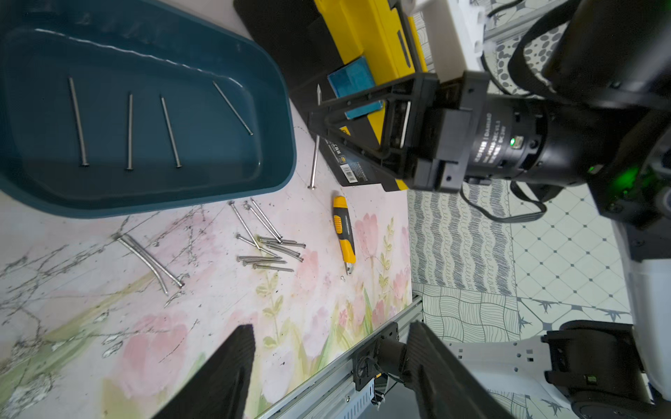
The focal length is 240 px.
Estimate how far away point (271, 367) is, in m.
0.34
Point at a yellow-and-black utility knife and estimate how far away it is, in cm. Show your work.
Position in the image: (341, 214)
Opposite edges: (337, 196), (352, 270)
Apparent size = sqrt((352 - 337)^2 + (270 - 196)^2) = 76 px
True size: about 15.3 cm
Distance from the camera = focal length * true size / apparent size = 240 * 15.3 / 76 = 48.3 cm
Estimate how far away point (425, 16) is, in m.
0.16
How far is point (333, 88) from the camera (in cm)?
32.4
